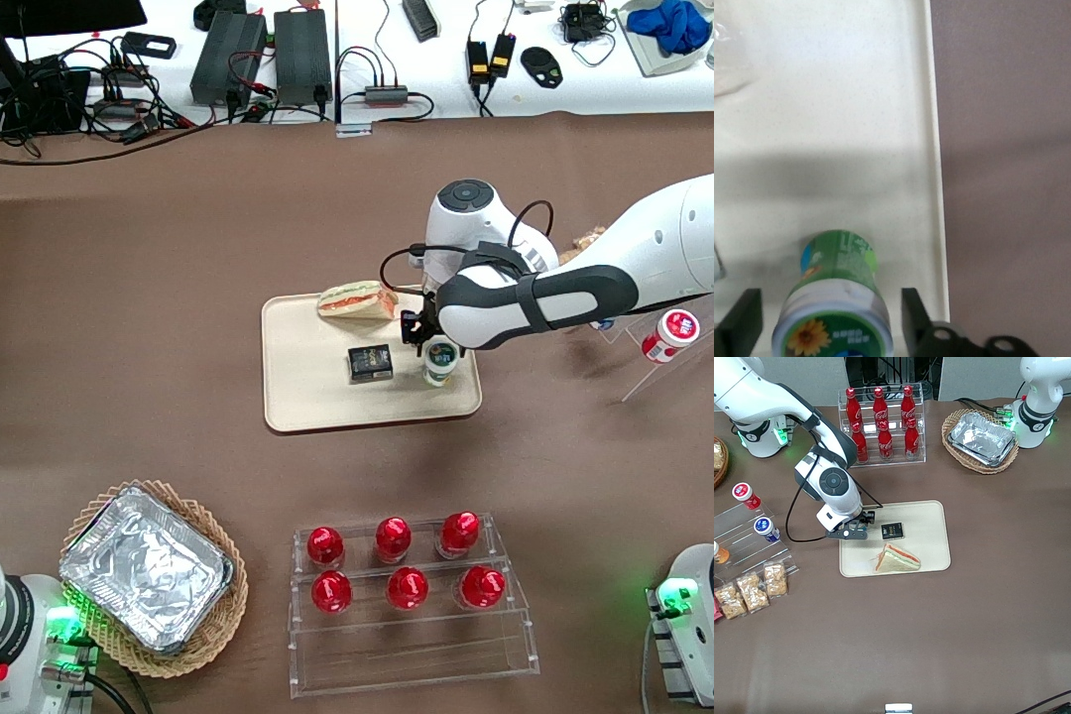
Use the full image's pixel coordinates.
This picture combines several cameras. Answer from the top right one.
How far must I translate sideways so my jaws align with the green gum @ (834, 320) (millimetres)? right 2
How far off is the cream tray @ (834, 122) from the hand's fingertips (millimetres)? 102
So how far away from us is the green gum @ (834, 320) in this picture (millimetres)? 133
